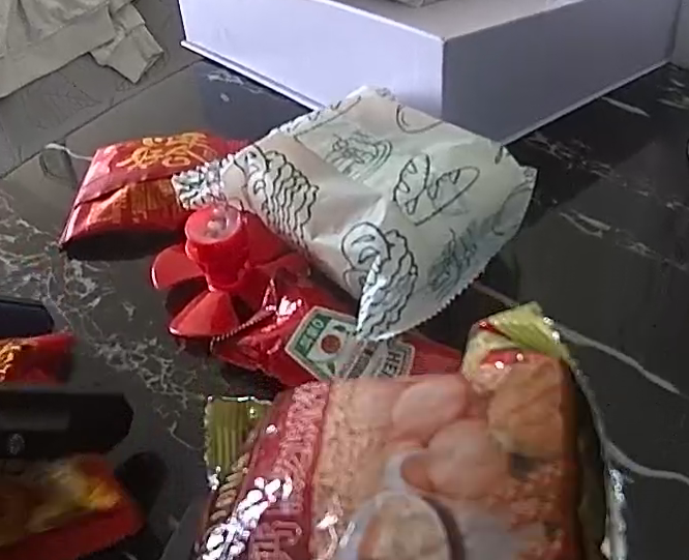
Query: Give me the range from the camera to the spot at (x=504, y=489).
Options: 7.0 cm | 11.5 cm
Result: 7.0 cm
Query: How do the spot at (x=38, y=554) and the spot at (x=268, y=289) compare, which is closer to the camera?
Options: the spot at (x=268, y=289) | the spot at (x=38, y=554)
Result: the spot at (x=38, y=554)
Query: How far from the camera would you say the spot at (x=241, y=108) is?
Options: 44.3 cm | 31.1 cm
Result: 31.1 cm
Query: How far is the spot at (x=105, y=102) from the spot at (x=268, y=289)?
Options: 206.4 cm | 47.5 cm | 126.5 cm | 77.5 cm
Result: 77.5 cm
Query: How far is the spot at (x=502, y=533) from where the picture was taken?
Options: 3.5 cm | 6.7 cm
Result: 6.7 cm
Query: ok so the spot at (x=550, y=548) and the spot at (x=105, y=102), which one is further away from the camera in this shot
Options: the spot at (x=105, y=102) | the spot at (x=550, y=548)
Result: the spot at (x=105, y=102)
